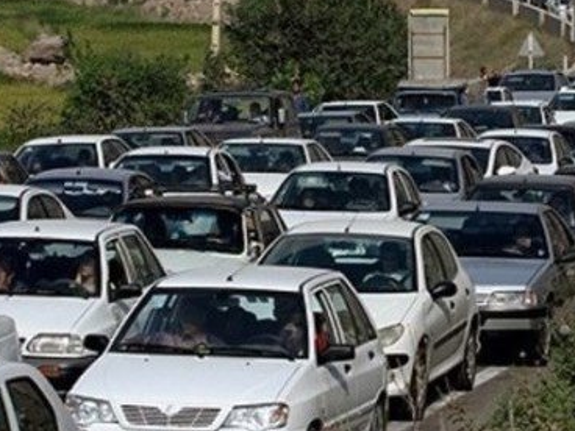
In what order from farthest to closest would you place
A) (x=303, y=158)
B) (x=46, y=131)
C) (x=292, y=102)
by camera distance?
(x=46, y=131), (x=292, y=102), (x=303, y=158)

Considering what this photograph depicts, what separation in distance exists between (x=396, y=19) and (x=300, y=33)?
6.22 metres

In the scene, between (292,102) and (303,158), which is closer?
(303,158)

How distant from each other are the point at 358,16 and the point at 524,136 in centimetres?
2519

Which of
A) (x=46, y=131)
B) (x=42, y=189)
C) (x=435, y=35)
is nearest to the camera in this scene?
(x=42, y=189)

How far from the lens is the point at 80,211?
1087 inches

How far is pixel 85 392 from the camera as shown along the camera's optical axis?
48.7 feet

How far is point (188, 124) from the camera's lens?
42.0m

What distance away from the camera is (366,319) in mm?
16968

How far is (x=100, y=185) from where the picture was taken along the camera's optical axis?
2786 centimetres

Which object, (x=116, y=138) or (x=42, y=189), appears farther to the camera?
(x=116, y=138)

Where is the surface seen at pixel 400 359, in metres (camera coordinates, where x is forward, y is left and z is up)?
(18.41, -0.83, -1.05)

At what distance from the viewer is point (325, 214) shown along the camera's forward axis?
88.3ft

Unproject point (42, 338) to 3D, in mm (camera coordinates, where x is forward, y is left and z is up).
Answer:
(18116, 1754, -880)

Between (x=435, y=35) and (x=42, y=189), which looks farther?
(x=435, y=35)

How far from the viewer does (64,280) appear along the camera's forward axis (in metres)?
19.1

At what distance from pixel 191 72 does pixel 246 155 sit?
110 feet

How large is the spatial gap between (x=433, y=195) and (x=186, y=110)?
769 inches

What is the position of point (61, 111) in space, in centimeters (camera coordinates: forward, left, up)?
(5619, 503, 231)

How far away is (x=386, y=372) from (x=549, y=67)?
206 ft

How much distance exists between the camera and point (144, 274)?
19.9 metres

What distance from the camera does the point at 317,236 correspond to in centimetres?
1986

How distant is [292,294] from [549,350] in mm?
4316
